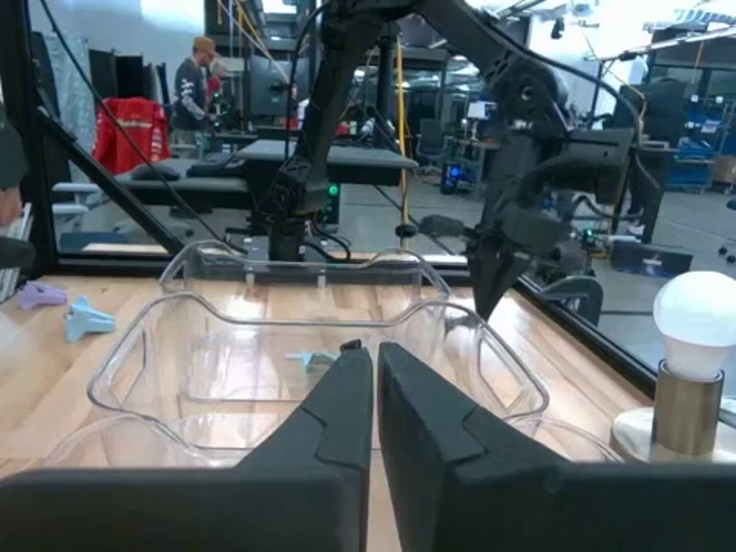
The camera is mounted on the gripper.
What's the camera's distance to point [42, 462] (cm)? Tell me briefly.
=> From the lens, point [42, 462] is about 34.1cm away.
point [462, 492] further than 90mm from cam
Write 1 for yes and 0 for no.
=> 0
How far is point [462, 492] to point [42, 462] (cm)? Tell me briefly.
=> Point [42, 462] lies at a distance from point [462, 492] of about 39.2cm.
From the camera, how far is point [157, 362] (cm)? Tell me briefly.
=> The camera sees point [157, 362] at a depth of 36.3cm.
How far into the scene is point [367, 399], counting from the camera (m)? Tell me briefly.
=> The estimated depth of point [367, 399] from the camera is 0.076m.
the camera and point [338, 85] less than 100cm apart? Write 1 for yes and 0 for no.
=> 1
